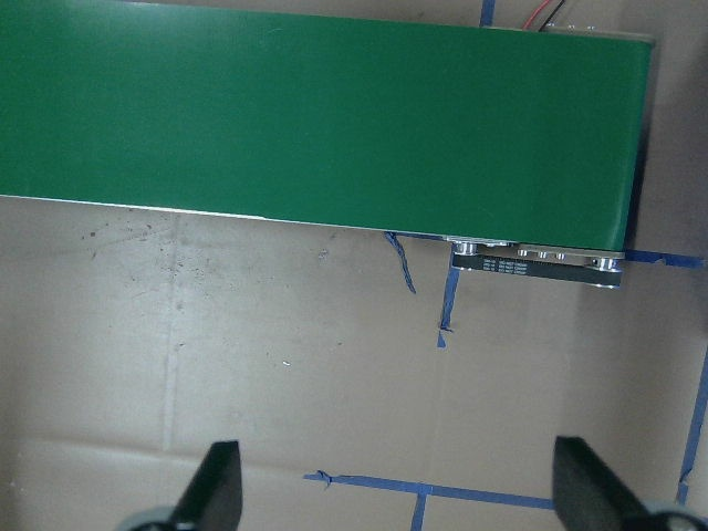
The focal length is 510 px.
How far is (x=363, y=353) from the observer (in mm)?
472

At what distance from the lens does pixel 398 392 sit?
475 millimetres

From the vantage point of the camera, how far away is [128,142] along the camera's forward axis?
38.6 cm

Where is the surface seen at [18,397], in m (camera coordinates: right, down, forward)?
(-0.325, 0.127, 0.492)

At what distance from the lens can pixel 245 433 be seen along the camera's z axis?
48.7 cm

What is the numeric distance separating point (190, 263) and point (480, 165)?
10.57 inches

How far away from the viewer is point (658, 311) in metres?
0.46

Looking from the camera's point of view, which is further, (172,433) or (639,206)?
(172,433)

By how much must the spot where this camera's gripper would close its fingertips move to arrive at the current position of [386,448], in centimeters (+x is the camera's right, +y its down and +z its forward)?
(1.7, 11.4, 32.2)

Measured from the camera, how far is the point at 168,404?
1.596ft

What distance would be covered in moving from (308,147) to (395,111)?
2.73 inches

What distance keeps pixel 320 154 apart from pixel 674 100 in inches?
12.03

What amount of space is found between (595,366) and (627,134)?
20.9 centimetres

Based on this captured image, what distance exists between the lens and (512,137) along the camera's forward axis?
0.38 m

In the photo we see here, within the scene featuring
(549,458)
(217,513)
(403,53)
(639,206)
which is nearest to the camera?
(217,513)

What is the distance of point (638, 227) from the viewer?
0.45m

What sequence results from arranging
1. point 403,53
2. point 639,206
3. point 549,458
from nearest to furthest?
1. point 403,53
2. point 639,206
3. point 549,458

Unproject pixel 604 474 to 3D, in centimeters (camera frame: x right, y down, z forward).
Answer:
(5.9, 5.0, 12.2)

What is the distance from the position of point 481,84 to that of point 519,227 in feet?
0.35

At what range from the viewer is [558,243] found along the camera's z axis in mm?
382

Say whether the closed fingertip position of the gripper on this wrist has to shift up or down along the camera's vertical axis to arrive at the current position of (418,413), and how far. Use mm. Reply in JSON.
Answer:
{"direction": "down", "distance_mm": 79}

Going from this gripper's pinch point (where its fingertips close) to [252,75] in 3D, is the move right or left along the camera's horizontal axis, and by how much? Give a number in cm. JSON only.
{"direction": "left", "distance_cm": 8.8}

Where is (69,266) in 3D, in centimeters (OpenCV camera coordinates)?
(-26.5, 0.0, 47.4)

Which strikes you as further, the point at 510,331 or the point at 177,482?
the point at 177,482

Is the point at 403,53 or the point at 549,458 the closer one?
the point at 403,53

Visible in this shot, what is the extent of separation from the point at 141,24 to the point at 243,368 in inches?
11.67

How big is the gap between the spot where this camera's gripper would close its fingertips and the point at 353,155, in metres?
0.26
